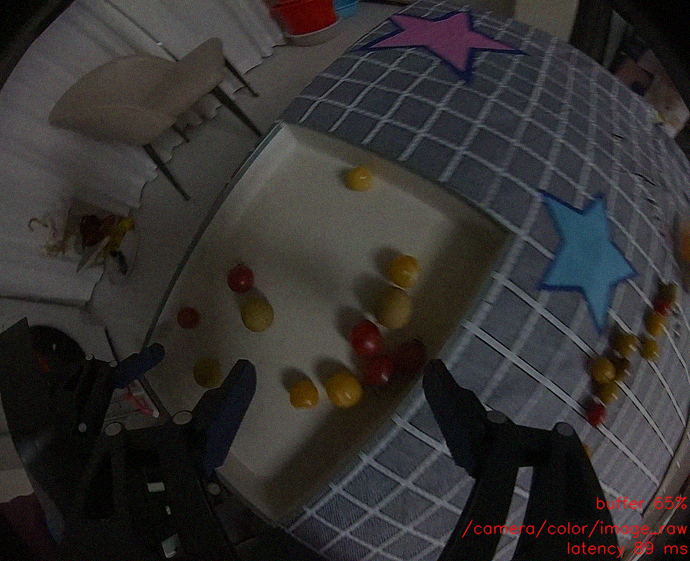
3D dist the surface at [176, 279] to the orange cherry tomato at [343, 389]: 6.6 inches
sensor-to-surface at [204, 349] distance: 8.5 inches
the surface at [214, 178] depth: 37.4 inches
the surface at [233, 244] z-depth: 8.7 inches
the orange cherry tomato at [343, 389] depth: 6.5 inches
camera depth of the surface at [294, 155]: 8.6 inches
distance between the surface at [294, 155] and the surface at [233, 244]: 3.9 inches
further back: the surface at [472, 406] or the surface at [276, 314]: the surface at [276, 314]
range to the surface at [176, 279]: 7.9 inches
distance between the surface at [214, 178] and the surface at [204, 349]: 38.9 inches
